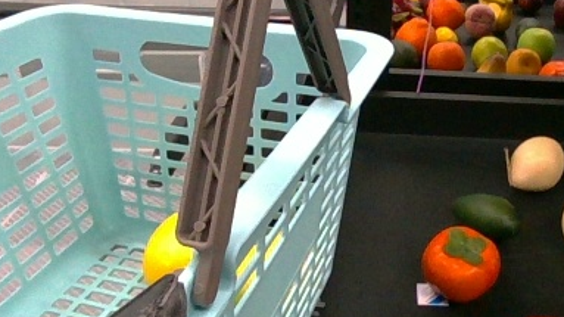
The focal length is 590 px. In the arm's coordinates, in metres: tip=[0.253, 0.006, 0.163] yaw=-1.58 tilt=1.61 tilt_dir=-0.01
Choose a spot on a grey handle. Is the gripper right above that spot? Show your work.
Grey handle: pixel (240, 67)
Where the gripper would land: below the picture
Offset right in the picture ≈ -0.047 m
Offset up in the picture ≈ 0.095 m
Picture right, in the arm's axes = (cos(yaw), sin(yaw)) = (cos(-1.58), sin(-1.58)) = (-0.009, -1.000)
Picture up, in the arm's axes = (-sin(yaw), cos(yaw)) = (1.000, -0.009)
Move = offset right × picture right + offset up × picture up = -0.047 × (-0.009, -1.000) + 0.095 × (1.000, -0.009) = (0.095, 0.046) m
Target = tip + move = (0.253, 0.006) + (0.095, 0.046) = (0.348, 0.052) m
Distance to move = √(0.095² + 0.046²) = 0.106 m
Lined up (within 0.02 m)? 0.106 ≥ 0.02, so no
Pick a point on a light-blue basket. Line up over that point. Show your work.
Light-blue basket: pixel (59, 155)
Where the gripper would land: below the picture
Offset right in the picture ≈ -0.246 m
Offset up in the picture ≈ 0.340 m
Picture right, in the arm's axes = (cos(yaw), sin(yaw)) = (cos(-1.58), sin(-1.58)) = (-0.009, -1.000)
Picture up, in the arm's axes = (-sin(yaw), cos(yaw)) = (1.000, -0.009)
Move = offset right × picture right + offset up × picture up = -0.246 × (-0.009, -1.000) + 0.340 × (1.000, -0.009) = (0.342, 0.243) m
Target = tip + move = (0.253, 0.006) + (0.342, 0.243) = (0.595, 0.249) m
Distance to move = √(0.342² + 0.243²) = 0.420 m
Lined up before moving (within 0.02 m)? 0.420 ≥ 0.02, so no
